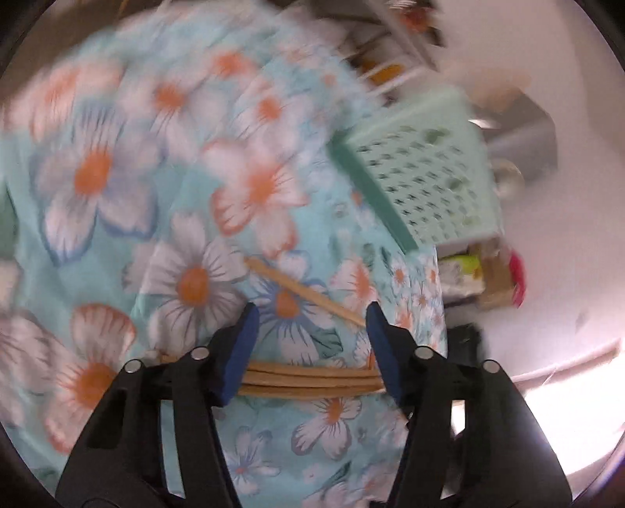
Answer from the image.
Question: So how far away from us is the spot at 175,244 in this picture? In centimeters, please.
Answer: It's about 9.2 cm away.

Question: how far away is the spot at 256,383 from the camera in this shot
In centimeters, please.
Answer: 10.0 cm.

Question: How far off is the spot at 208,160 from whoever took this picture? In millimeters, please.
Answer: It's about 110 mm away.

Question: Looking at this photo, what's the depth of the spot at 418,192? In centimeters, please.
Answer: 22.7 cm.

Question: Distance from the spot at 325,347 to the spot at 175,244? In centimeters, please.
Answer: Approximately 11.1 cm.

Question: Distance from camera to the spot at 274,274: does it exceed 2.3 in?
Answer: Yes.

